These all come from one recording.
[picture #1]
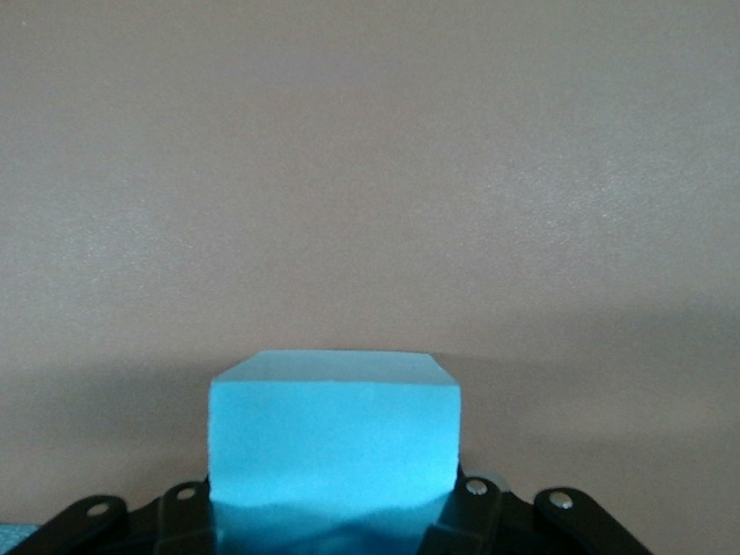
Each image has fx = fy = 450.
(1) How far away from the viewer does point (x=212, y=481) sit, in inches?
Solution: 4.2 in
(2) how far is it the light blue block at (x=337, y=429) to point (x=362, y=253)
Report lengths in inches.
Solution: 3.3 in
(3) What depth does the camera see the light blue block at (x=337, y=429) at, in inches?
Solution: 4.2 in
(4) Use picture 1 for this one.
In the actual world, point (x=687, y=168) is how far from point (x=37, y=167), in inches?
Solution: 10.3 in
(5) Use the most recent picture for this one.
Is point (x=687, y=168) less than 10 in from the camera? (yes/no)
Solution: yes
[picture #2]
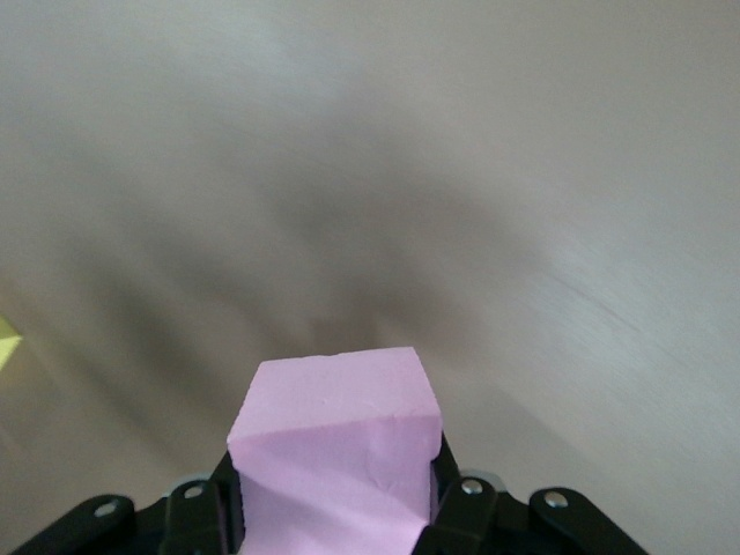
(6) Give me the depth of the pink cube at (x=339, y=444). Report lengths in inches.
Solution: 5.2 in
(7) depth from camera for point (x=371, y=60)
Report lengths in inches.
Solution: 9.9 in
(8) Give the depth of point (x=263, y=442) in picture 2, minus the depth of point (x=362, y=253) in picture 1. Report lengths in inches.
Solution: -1.9 in
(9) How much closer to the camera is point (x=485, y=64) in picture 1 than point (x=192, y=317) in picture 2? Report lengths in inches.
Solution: 4.4 in
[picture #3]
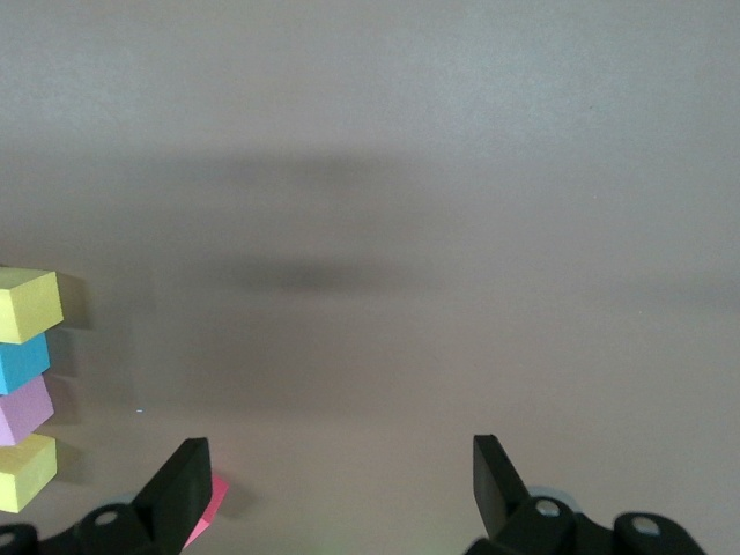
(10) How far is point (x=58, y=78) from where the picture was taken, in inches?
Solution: 16.5 in
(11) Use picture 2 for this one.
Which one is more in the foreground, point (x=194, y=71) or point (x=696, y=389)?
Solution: point (x=696, y=389)
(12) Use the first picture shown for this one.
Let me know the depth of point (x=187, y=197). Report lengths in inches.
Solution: 7.1 in
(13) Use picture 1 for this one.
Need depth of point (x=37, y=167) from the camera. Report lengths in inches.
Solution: 7.2 in
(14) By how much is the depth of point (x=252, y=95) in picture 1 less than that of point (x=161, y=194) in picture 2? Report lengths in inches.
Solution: 4.2 in
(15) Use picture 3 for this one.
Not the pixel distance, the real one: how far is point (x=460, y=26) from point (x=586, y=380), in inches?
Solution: 14.6 in
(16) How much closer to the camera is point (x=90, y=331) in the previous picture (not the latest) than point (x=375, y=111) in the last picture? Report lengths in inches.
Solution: 3.8 in
